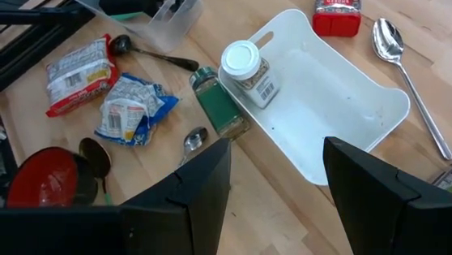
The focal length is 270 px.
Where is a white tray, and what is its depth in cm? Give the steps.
Pixel: (340, 109)
Opposite edges: (260, 30), (368, 150)
Apparent size = sqrt((368 - 260)^2 + (150 - 30)^2) = 161 px
Real size: about 20.9 cm
Distance = focal length * real size / apparent size = 270 * 20.9 / 161 = 35.0 cm
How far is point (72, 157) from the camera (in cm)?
35.5
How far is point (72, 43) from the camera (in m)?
0.528
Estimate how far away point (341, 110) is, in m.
0.360
